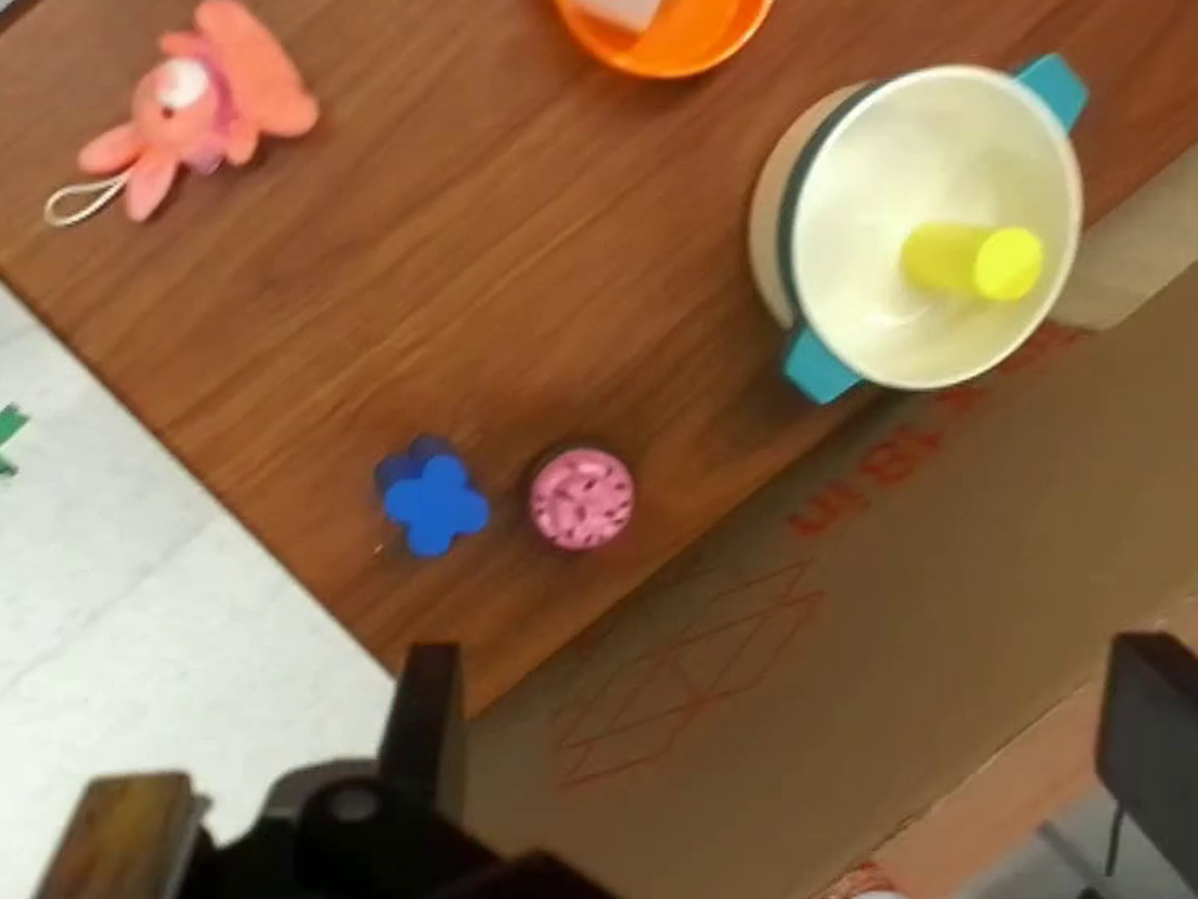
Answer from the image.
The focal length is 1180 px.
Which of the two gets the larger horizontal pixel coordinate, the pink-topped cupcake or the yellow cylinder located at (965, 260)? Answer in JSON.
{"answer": "the yellow cylinder"}
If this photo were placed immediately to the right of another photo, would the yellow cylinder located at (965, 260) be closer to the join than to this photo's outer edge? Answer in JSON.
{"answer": "no"}
